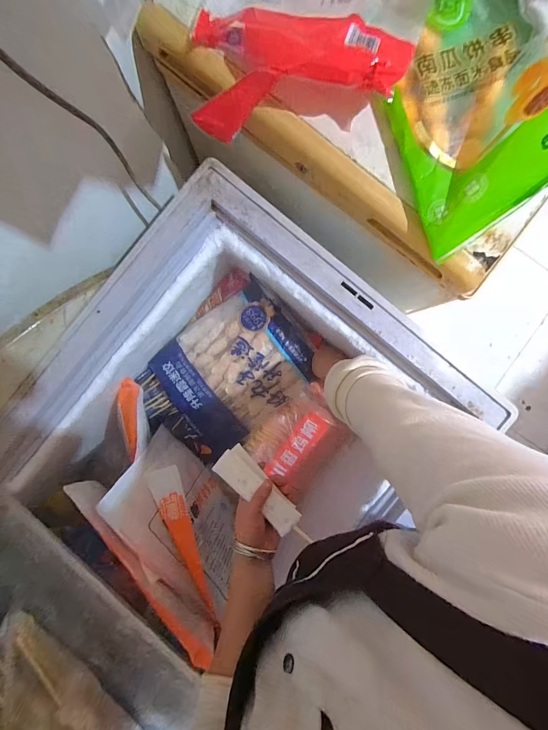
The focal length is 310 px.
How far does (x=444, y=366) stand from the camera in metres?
0.46

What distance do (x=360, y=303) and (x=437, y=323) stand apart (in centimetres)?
90.5

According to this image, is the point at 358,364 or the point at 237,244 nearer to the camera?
the point at 358,364

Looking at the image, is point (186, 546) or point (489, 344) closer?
point (186, 546)

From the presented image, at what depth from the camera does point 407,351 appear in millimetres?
456

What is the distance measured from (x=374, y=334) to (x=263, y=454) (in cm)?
36.6

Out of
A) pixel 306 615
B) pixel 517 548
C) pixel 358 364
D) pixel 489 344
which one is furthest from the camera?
pixel 489 344

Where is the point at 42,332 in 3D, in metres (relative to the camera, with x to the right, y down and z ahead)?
(-0.313, -0.044, 0.411)

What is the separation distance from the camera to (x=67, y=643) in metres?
0.43

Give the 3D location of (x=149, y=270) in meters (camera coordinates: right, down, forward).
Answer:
(-0.188, -0.142, 0.462)

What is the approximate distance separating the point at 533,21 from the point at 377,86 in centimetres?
18.4

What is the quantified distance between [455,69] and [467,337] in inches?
41.42

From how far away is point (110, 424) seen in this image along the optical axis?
0.68 meters

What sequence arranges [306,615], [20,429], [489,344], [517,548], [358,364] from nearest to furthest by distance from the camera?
[517,548], [306,615], [358,364], [20,429], [489,344]

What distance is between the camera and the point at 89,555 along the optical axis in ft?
1.92

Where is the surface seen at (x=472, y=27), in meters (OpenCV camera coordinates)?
(0.232, -0.397, 0.358)

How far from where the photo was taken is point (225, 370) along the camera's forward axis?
604mm

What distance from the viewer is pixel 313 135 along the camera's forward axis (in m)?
0.38

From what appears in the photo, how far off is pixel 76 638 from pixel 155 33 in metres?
0.83

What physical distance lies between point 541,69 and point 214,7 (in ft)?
1.21

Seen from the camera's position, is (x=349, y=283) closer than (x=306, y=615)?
No

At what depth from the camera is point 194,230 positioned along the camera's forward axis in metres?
0.46

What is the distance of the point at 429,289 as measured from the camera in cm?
48.5
